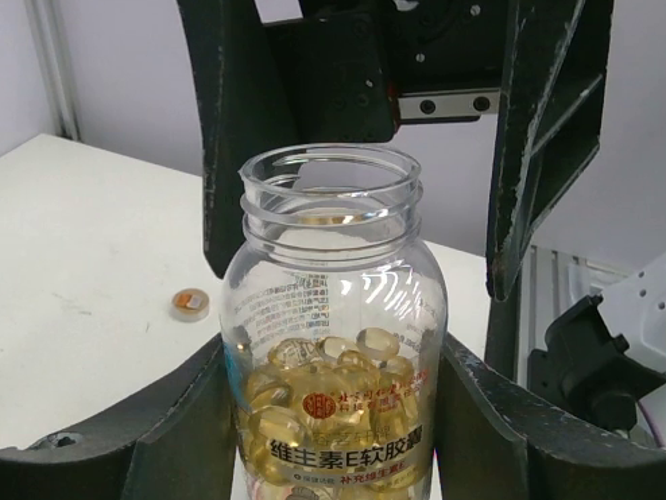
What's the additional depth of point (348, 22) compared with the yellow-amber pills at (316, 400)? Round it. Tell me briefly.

by 7 cm

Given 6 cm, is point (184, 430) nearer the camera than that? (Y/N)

N.

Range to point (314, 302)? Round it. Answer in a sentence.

That's 10 cm.

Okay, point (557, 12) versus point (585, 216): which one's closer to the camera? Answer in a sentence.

Point (557, 12) is nearer.

